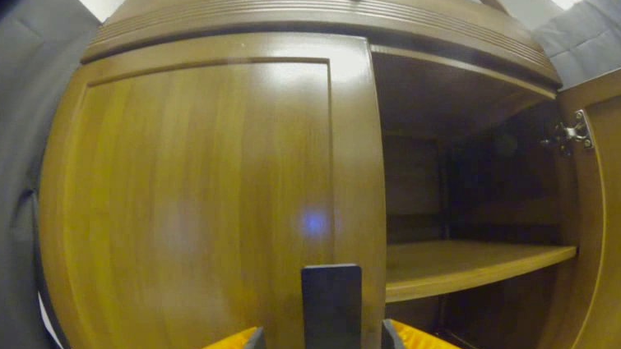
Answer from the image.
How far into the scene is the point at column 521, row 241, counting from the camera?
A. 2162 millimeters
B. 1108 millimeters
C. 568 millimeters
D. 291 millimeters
D
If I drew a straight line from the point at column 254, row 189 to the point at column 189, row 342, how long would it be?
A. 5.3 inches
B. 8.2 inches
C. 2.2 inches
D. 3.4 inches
A
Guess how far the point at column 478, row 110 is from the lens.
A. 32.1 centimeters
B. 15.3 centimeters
A
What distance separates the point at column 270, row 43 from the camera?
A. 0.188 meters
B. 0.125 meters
A
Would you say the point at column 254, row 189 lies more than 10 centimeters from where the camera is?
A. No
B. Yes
B
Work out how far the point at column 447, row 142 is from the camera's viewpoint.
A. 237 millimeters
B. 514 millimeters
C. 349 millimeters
B
